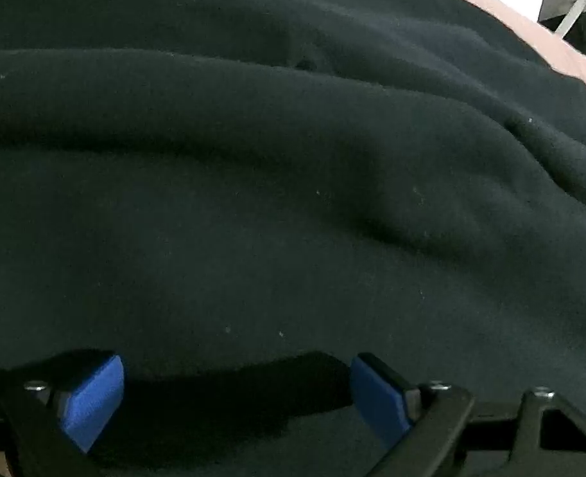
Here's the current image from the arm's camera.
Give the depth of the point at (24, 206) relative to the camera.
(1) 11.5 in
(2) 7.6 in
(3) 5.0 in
3
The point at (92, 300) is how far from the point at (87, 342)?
0.5 in
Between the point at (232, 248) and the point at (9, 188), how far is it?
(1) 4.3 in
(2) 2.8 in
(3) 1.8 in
2
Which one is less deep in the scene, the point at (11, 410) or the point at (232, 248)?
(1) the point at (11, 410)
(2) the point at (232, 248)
1
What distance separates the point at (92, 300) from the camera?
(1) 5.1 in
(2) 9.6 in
1
